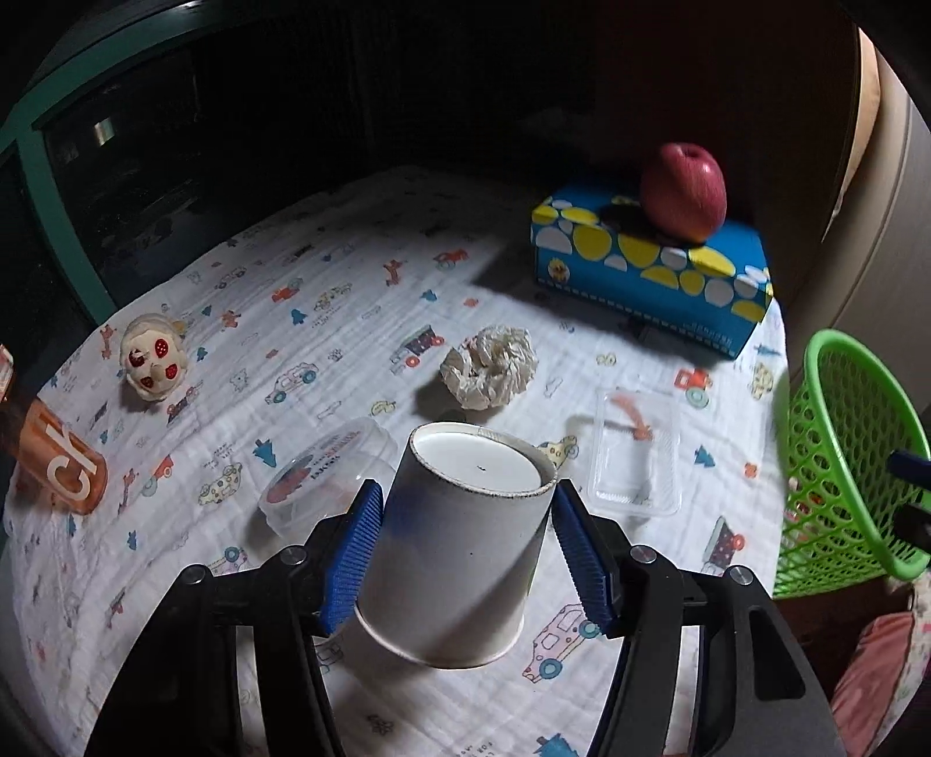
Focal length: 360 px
Suppose a robot must pull the round plastic lid container seen at (320, 478), not push it, so it ends up further off-centre in the image. Which side of the round plastic lid container seen at (320, 478) should the gripper hold, right or left? -> left
If the photo were a map with north at the top, would the red apple seen at (684, 193) be south of the crumpled paper ball seen at (492, 367)? -> no
Which way should I slide the crop box to centre the red apple seen at (684, 193), right or left? -> right
